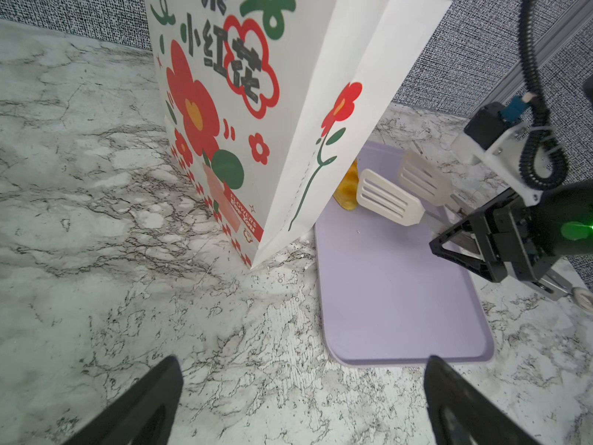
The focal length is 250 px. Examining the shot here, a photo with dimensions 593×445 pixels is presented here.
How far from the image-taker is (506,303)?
0.414 metres

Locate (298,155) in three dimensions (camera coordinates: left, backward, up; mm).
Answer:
(-2, -178, 44)

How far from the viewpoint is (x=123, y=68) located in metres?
0.418

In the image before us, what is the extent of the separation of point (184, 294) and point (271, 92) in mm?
224

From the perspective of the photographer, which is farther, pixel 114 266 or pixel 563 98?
pixel 563 98

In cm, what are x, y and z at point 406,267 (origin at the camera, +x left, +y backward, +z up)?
(-17.2, -38.5, -6.6)

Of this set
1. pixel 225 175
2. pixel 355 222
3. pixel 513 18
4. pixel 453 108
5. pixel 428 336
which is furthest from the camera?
pixel 453 108

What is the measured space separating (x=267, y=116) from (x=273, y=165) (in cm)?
3.1

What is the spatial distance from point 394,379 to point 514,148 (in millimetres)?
265

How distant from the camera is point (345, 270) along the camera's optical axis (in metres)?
0.352

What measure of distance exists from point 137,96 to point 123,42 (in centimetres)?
16.2

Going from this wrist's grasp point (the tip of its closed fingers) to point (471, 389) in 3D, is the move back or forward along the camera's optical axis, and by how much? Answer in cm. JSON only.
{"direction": "back", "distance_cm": 2.0}

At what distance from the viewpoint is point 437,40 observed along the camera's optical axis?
58.5 cm

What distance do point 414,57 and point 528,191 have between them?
0.150 metres

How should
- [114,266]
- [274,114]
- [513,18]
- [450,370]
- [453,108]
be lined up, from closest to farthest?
[450,370] → [274,114] → [114,266] → [513,18] → [453,108]

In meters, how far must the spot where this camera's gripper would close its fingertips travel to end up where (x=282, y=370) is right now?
0.202

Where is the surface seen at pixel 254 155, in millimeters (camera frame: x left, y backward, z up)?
(32, -192, 48)

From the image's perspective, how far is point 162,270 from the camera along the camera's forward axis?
0.930 ft

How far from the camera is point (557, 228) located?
0.202 m

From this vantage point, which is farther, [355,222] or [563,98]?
[563,98]

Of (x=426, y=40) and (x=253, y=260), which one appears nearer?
(x=426, y=40)

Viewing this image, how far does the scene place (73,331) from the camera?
0.769 ft

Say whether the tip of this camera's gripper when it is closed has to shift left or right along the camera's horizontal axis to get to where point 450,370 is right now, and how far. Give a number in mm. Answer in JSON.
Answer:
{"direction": "right", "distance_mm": 50}

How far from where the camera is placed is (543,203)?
211mm

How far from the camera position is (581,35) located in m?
0.575

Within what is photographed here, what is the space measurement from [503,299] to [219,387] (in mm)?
467

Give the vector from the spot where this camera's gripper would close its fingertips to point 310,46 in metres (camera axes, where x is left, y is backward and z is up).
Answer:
(-0.006, -0.026, 0.130)
